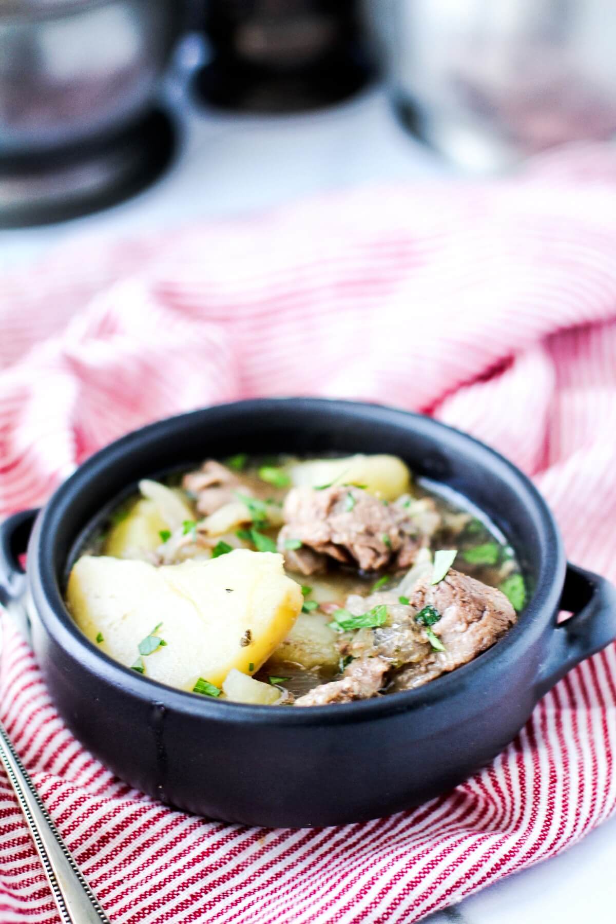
[INFO] true length of the chunk of beef @ [412, 638]: 57 mm
[INFO] greater longest dimension the boiled potato chunk @ [187, 612] vs the bowl rim @ [285, 715]: the bowl rim
[INFO] farther of the bowl rim @ [285, 715] and the cooked meat piece @ [353, 526]: the cooked meat piece
[INFO] depth to the chunk of beef @ [412, 638]: 397 mm
[INFO] longest extent of the cooked meat piece @ [353, 526]: 39 mm
